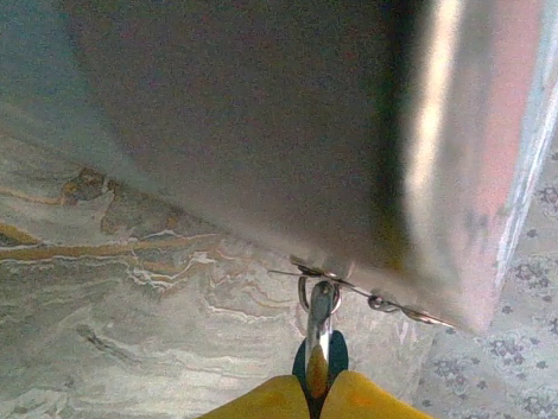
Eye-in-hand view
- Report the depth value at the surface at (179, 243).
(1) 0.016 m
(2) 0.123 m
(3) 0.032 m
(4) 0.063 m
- (2) 0.123 m
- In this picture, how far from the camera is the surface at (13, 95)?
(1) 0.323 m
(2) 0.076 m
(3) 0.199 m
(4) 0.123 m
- (2) 0.076 m
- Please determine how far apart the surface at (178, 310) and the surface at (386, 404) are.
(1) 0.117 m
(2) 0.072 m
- (2) 0.072 m
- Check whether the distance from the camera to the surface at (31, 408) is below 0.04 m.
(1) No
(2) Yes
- (1) No
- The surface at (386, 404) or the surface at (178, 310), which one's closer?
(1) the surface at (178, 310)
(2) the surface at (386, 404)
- (2) the surface at (386, 404)
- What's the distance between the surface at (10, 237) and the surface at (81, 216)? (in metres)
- 0.014 m
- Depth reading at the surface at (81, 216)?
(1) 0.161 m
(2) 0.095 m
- (2) 0.095 m
